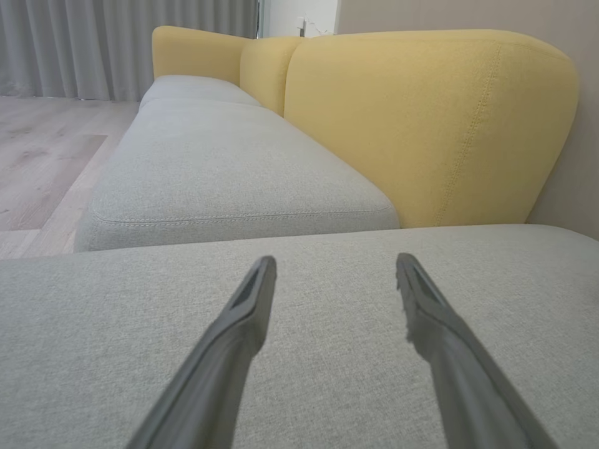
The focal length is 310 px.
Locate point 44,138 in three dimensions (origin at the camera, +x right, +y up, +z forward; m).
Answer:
(-1.454, 0.494, 1.870)

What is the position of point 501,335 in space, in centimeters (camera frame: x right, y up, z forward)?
(16.7, -9.2, 23.0)

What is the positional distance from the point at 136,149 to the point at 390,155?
55.1 cm

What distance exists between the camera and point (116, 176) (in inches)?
21.93

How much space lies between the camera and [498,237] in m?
0.427

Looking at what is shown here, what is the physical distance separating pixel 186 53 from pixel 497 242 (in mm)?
2659

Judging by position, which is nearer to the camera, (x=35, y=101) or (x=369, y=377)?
(x=369, y=377)

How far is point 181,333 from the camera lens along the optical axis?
219 millimetres

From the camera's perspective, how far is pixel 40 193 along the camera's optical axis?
49.08 inches

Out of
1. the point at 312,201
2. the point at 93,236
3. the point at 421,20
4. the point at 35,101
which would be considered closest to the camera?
the point at 93,236

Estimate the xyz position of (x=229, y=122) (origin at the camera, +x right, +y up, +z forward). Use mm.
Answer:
(-201, 297, 926)

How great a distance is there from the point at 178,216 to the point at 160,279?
212mm

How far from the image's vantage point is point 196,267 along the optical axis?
29.8cm

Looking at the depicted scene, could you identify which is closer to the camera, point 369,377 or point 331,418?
point 331,418

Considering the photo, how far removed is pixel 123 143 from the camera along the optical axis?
2.504 feet

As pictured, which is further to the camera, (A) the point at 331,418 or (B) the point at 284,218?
(B) the point at 284,218

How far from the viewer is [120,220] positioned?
456mm

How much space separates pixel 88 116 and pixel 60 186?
144.3cm

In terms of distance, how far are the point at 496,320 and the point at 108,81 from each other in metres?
3.777

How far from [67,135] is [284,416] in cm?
234.0

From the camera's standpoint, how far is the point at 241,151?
67.6 centimetres

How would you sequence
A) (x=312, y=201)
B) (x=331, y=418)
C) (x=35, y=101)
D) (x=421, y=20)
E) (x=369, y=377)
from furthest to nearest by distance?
(x=35, y=101) → (x=421, y=20) → (x=312, y=201) → (x=369, y=377) → (x=331, y=418)

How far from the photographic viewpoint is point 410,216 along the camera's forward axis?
0.653 m
